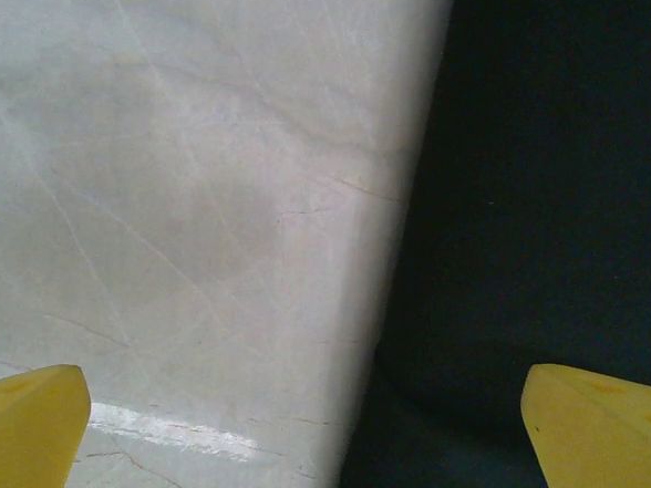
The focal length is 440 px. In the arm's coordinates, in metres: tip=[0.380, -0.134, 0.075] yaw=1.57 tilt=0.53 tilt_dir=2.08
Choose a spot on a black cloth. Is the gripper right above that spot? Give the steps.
Black cloth: pixel (530, 263)
Going straight down, the gripper lands at: (226, 303)
Offset right in the image ≈ 0.124 m
Offset up in the image ≈ 0.000 m
Image right, in the arm's axes = (cos(yaw), sin(yaw)) = (cos(1.57), sin(1.57)) = (0.001, 1.000)
Image up, in the arm's axes = (-sin(yaw), cos(yaw)) = (-1.000, 0.001)
Move = offset right · image right + offset up · image up = 0.124 · (0.001, 1.000) + 0.000 · (-1.000, 0.001) = (0.000, 0.124) m
Target = tip + move = (0.380, -0.134) + (0.000, 0.124) = (0.380, -0.010) m
Distance to move = √(0.000² + 0.124²) = 0.124 m
Lined up (within 0.02 m)? 0.124 ≥ 0.02, so no
